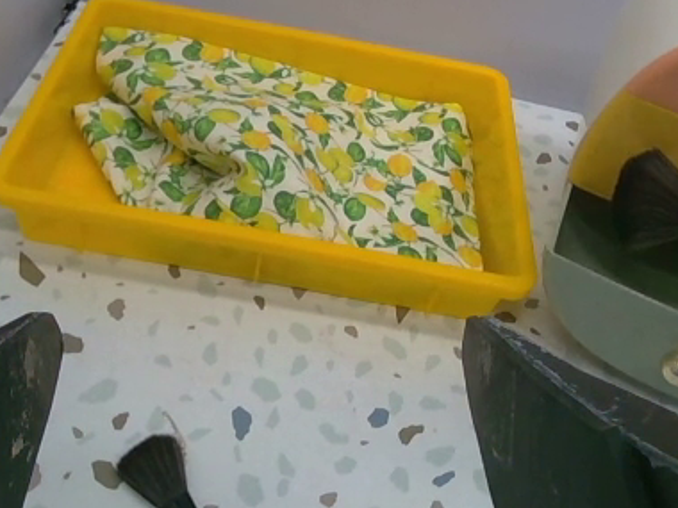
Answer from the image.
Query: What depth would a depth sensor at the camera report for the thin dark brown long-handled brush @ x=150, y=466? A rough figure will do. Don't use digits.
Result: thirty-nine centimetres
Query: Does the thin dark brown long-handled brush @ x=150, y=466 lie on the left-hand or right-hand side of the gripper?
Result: left
